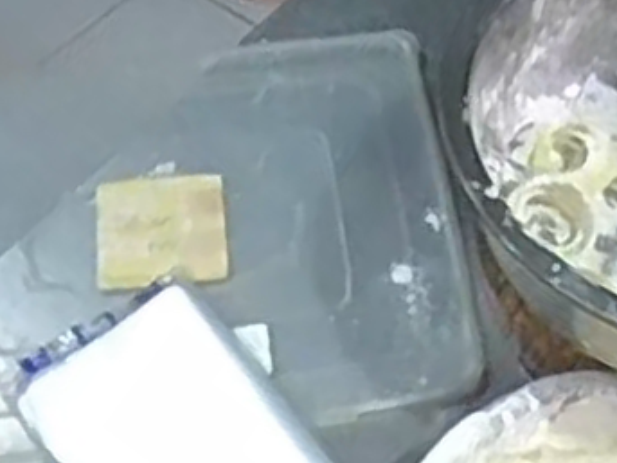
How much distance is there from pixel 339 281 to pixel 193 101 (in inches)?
6.53

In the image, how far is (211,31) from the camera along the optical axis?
6.315ft

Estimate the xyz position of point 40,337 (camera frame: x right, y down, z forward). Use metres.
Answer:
(-0.154, 0.061, 0.704)

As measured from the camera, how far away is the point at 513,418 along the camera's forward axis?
1.888 ft

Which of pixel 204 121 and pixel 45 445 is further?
pixel 204 121

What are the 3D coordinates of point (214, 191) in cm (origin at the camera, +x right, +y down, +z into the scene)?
(-5.8, -2.5, 75.0)

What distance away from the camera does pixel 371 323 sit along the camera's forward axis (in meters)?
0.705

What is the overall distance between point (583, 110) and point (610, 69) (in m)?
0.031

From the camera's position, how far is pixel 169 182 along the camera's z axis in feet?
2.462

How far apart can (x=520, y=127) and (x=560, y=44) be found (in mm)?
52

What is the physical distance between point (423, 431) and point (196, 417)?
126mm

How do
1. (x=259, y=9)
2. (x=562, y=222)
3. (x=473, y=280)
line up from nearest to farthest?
(x=562, y=222) < (x=473, y=280) < (x=259, y=9)

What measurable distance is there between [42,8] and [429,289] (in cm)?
138.9

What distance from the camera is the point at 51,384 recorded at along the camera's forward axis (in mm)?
667

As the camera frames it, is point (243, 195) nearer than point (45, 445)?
No

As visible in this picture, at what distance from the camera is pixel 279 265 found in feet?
2.386

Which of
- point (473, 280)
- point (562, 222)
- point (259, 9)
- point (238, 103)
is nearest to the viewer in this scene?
point (562, 222)

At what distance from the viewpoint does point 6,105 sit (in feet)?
5.960

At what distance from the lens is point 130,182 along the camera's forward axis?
752 millimetres

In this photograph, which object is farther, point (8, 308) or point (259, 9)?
point (259, 9)

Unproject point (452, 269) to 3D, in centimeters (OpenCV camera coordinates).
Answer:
(8.9, 2.4, 72.1)

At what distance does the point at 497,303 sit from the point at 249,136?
7.77 inches

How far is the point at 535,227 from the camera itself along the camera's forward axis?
2.069ft
